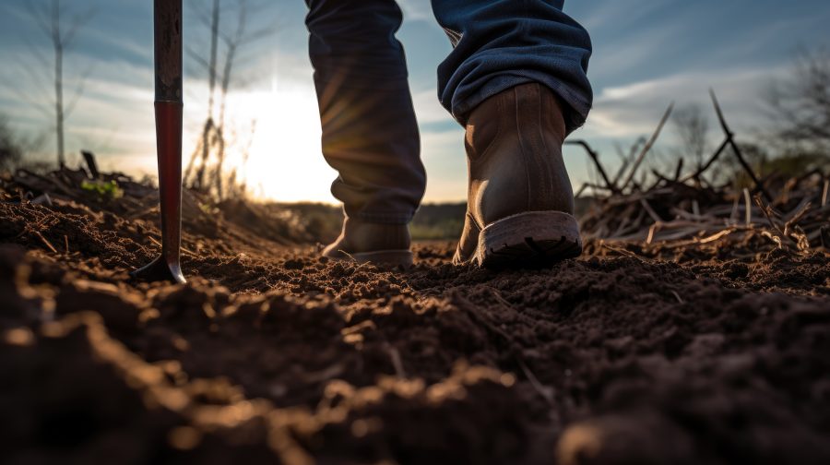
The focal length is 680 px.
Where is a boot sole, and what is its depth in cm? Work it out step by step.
Position in the image: (528, 240)
Edge pixels: (476, 249), (578, 232)
Apparent size = √((578 − 476)² + (249 − 232)²) = 103 px
Real size ≈ 8.3 cm
Depth = focal length × real size ÷ apparent size = 680 × 8.3 ÷ 103 = 54.8 cm
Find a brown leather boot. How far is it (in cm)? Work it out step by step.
Position in the image: (517, 183)
Edge pixels: (517, 264), (521, 85)
Apparent size = √((521 − 517)² + (264 − 85)²) = 179 px
Real size ≈ 14.7 cm
Depth = focal length × real size ÷ apparent size = 680 × 14.7 ÷ 179 = 55.8 cm
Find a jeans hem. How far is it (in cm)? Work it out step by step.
Position in the image: (517, 79)
Edge pixels: (453, 103), (589, 103)
Apparent size = 589 − 453 = 136 px
Real size ≈ 11.6 cm
Depth = focal length × real size ÷ apparent size = 680 × 11.6 ÷ 136 = 58.0 cm
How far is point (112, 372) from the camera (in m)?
0.254
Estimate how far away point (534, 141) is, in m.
0.562
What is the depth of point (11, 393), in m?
0.249
